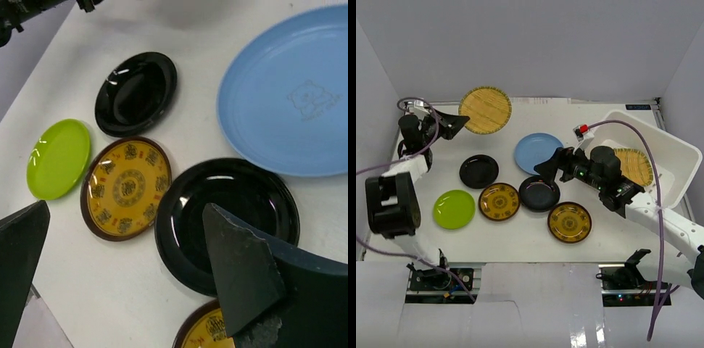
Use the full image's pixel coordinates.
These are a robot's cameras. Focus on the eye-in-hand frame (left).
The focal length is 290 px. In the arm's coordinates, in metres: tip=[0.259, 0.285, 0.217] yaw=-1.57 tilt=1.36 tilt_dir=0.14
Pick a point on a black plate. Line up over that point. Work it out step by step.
Black plate: at (238, 195)
Where the gripper would land: (230, 261)
Error right in the picture ~ 0.020 m
Error up in the picture ~ 0.068 m
Picture right, in the arm's axes = (cos(yaw), sin(yaw)) = (cos(-1.57), sin(-1.57)) = (0.001, -1.000)
Picture up, in the arm's axes = (-sin(yaw), cos(yaw)) = (1.000, 0.001)
Move = error right * picture right + error up * picture up = 0.020 * (0.001, -1.000) + 0.068 * (1.000, 0.001) = (0.068, -0.020) m
New position = tip + move = (0.259, 0.285) + (0.068, -0.020) = (0.327, 0.265) m
Length of the move = sqrt(0.068**2 + (-0.020)**2) = 0.071 m
Lined up before the move (within 0.02 m)? 0.071 >= 0.02, so no
